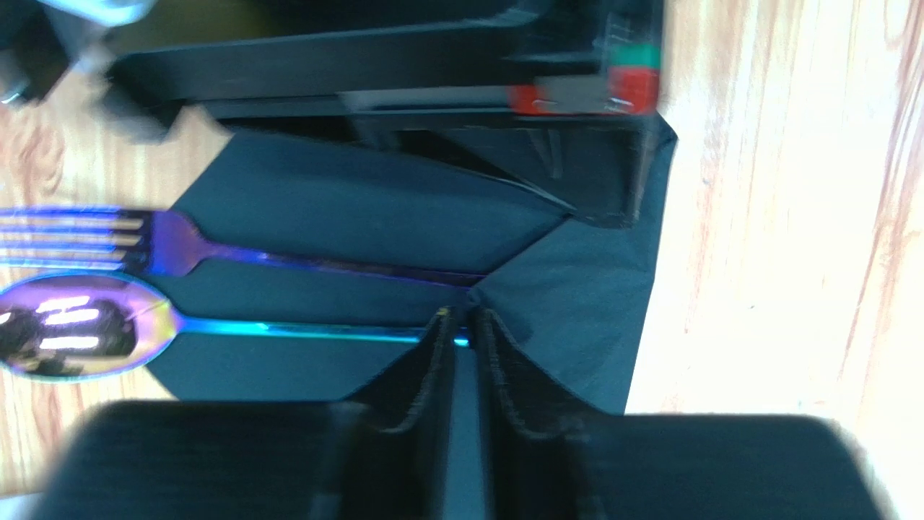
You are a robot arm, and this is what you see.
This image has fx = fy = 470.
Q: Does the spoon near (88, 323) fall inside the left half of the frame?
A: Yes
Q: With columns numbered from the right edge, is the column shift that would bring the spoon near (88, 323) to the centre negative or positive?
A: Negative
